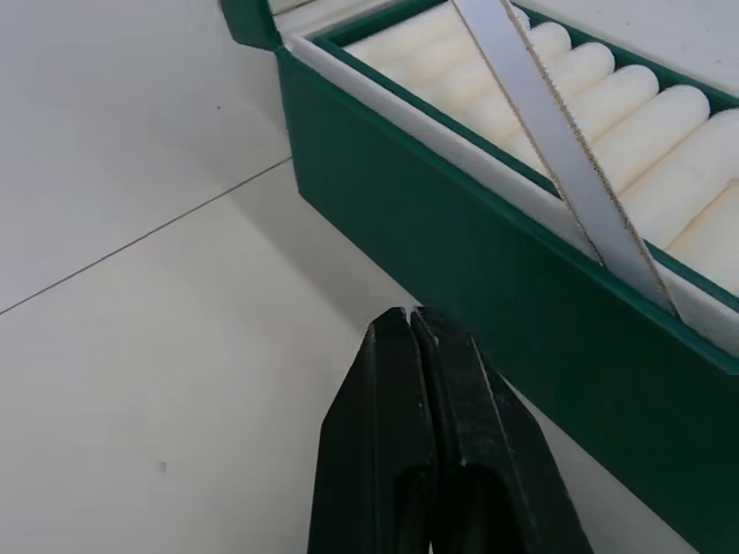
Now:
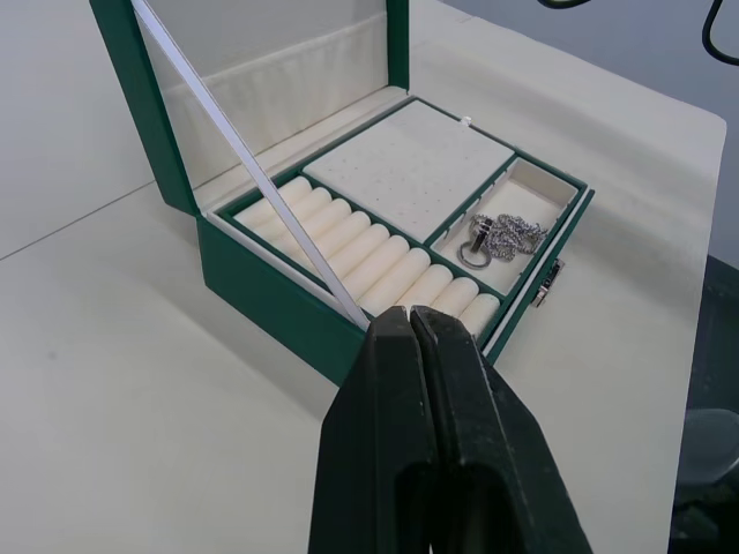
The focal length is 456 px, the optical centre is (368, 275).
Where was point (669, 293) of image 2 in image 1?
out of view
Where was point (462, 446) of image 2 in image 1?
on the gripper
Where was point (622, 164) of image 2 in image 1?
out of view
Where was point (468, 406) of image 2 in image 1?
on the gripper
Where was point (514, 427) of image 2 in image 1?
on the gripper
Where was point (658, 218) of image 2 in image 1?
out of view
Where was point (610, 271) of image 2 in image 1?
out of view
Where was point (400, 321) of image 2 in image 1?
on the gripper
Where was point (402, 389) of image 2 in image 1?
on the gripper
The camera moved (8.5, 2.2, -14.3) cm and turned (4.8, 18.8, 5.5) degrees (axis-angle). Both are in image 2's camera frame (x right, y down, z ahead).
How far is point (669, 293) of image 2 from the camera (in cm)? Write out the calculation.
In image 1: out of view, so can't triangulate
Depth ≈ 35.2 cm
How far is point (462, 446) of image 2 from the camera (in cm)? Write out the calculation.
In image 1: it moves with the camera, so can't triangulate
Depth ≈ 5.7 cm
